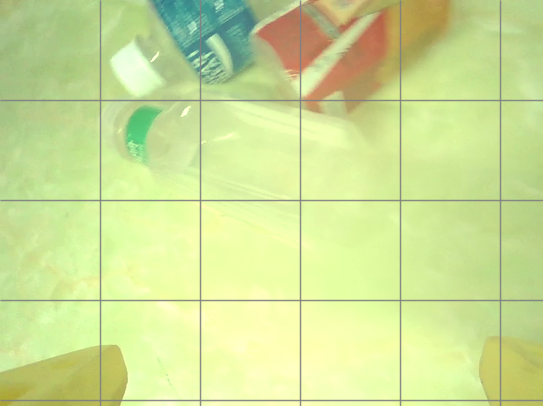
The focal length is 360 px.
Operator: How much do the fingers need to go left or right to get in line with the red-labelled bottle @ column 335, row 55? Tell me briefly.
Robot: Around 17 millimeters right.
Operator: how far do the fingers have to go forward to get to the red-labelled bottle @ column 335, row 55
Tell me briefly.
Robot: The red-labelled bottle @ column 335, row 55: 113 millimeters.
